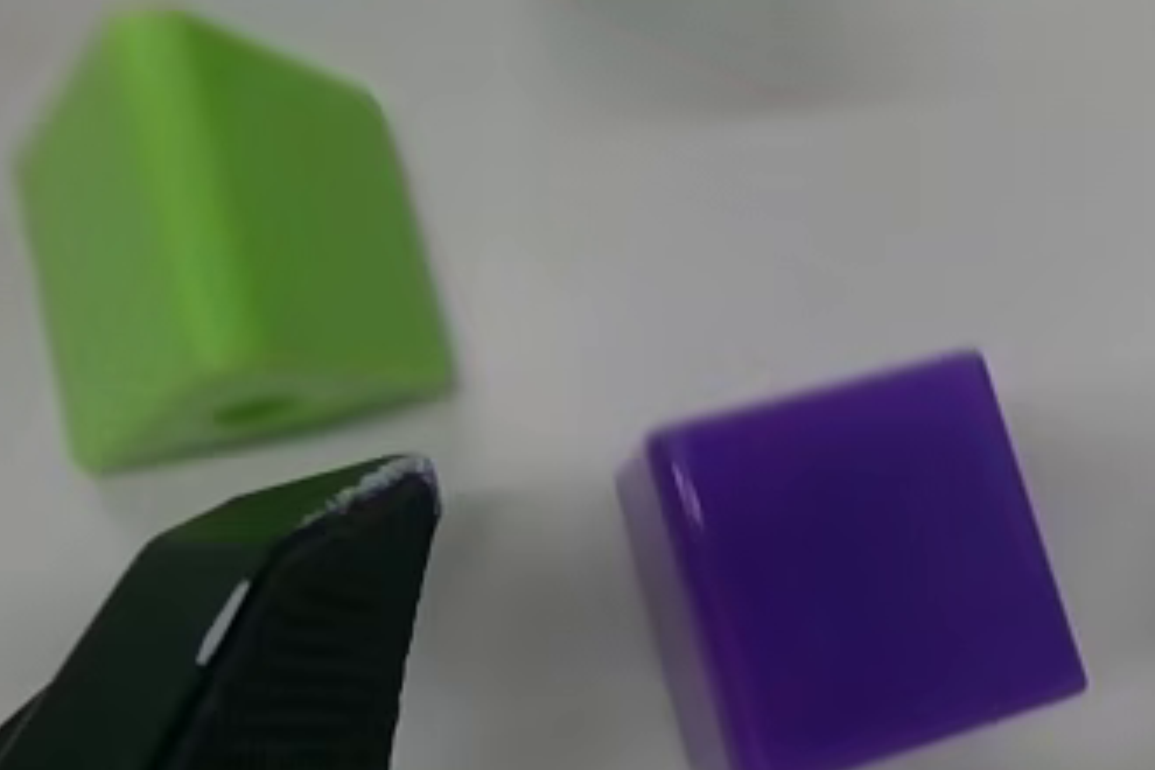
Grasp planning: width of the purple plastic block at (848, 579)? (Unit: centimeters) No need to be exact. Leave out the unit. 3
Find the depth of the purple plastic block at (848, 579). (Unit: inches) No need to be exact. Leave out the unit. 4
